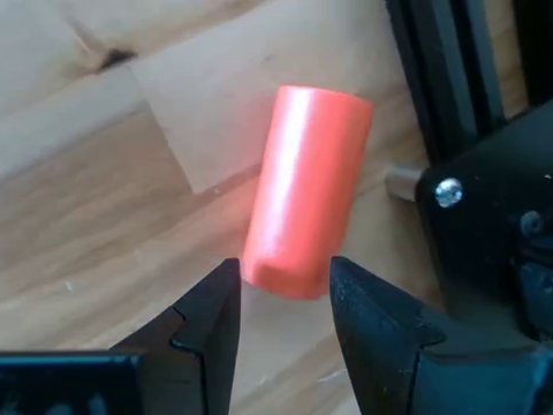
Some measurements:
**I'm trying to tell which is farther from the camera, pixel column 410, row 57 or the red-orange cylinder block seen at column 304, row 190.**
pixel column 410, row 57

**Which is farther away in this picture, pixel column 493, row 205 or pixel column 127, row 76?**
pixel column 493, row 205

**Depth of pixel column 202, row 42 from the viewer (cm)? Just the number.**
11.2

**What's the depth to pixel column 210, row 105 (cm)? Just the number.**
11.7

